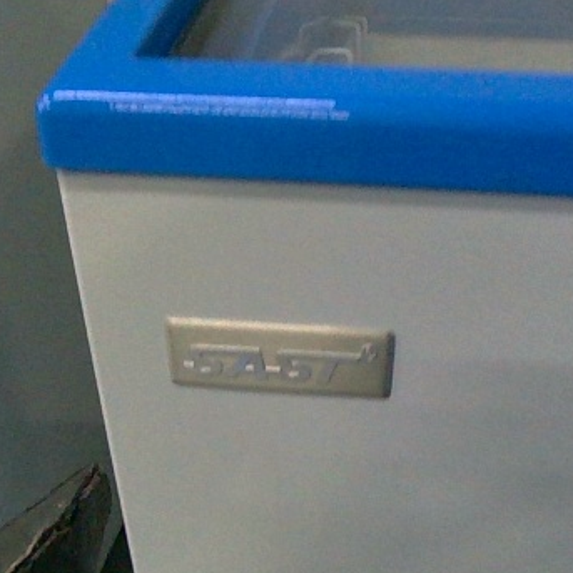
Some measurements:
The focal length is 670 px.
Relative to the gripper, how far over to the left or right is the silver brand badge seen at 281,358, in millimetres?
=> 20mm to the left, approximately.
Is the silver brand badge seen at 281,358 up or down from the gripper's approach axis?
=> You'd move down.
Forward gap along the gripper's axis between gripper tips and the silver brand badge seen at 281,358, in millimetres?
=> Estimated 123mm.
